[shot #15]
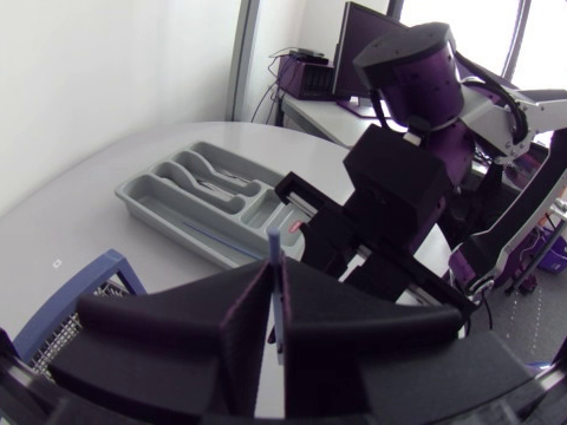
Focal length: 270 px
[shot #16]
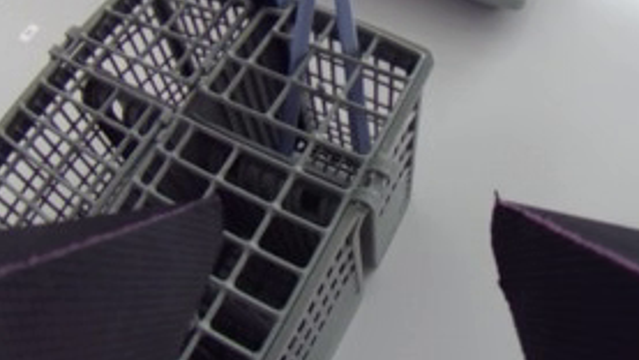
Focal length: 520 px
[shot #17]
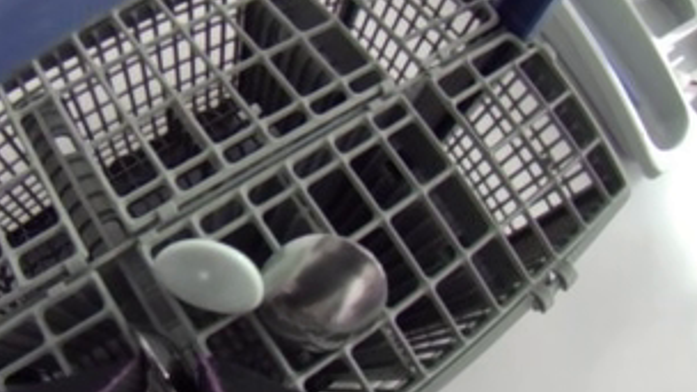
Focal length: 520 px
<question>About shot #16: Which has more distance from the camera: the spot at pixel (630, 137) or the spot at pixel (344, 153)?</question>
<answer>The spot at pixel (630, 137).</answer>
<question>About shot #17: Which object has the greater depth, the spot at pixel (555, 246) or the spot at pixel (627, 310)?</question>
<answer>The spot at pixel (627, 310).</answer>
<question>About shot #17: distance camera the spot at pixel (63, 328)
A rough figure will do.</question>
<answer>Approx. 11 centimeters.</answer>
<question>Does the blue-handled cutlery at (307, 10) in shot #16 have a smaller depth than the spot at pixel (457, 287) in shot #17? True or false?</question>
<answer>False.</answer>
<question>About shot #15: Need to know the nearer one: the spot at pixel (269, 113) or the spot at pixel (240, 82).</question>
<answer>The spot at pixel (240, 82).</answer>
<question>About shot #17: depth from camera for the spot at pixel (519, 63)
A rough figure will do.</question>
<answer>Approx. 17 centimeters.</answer>
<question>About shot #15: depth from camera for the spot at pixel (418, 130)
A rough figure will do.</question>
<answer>Approx. 14 centimeters.</answer>
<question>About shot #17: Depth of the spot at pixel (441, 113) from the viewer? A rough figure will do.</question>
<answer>Approx. 16 centimeters.</answer>
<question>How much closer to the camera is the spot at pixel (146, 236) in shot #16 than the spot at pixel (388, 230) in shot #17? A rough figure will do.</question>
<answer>6 centimeters.</answer>
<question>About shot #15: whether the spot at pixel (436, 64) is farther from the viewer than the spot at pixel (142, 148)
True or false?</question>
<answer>False.</answer>
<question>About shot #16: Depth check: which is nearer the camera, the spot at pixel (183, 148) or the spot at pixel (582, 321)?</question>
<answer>The spot at pixel (582, 321).</answer>
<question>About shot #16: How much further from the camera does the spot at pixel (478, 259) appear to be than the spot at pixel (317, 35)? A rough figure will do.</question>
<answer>Approx. 7 centimeters.</answer>
